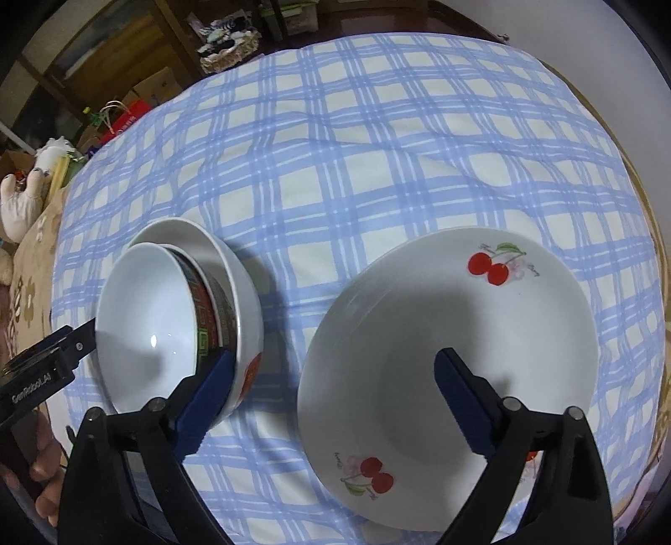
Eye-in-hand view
1. Depth reading at the plain white bowl at (146, 318)? In cm, please. Tell me briefly.
The depth is 14.5 cm.
2. Which object has the greater depth, the spot at pixel (440, 327) or the spot at pixel (240, 259)? Tell me briefly.
The spot at pixel (240, 259), by depth.
3. Can you tell how far the spot at pixel (235, 474) is from the camera? In cm, please. Tell me briefly.
Estimated at 14.6 cm.
4. How far is the white cherry-print plate at (419, 335) from where the picture was taken? In cm, please. Tell me briefly.
It's roughly 14.2 cm from the lens.
5. Camera-to-spot at pixel (456, 280) range? In cm, please. Tell me briefly.
13.5 cm.
6. please estimate depth for the spot at pixel (368, 388)
In cm, please. Tell me briefly.
It's about 13.9 cm away.
